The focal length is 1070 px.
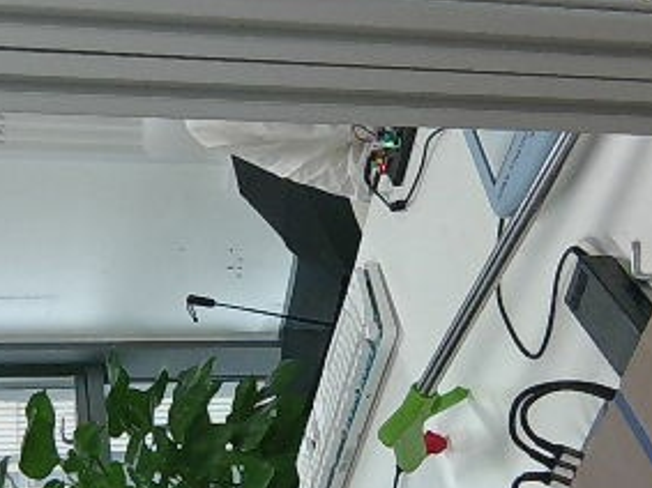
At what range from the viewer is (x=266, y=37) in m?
0.47

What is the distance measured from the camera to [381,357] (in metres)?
1.32

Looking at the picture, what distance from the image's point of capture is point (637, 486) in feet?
2.26

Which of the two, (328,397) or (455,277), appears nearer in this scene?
(455,277)

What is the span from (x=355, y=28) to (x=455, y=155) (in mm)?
681

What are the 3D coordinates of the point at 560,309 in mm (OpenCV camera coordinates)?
(200, 57, 932)

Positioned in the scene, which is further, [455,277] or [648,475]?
[455,277]

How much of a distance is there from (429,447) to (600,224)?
0.39 metres

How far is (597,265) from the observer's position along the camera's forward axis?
840 mm

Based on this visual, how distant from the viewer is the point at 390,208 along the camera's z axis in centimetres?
132.0

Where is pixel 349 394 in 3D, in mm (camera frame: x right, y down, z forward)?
(30, 195, 1382)

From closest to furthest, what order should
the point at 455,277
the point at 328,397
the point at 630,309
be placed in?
the point at 630,309, the point at 455,277, the point at 328,397

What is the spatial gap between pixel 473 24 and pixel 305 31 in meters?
0.08

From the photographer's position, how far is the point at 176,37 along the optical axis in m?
0.46

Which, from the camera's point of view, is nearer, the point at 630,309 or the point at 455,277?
the point at 630,309

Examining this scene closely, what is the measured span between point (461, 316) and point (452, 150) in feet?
0.85

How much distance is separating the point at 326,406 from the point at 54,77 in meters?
1.08

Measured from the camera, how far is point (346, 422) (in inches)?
56.01

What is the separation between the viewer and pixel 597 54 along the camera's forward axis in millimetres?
519

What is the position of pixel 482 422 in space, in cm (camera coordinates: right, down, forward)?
(15.7, 18.0, 108.0)

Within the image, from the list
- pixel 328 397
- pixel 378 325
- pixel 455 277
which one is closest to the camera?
pixel 455 277

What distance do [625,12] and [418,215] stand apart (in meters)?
0.74

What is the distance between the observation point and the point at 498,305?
3.418ft
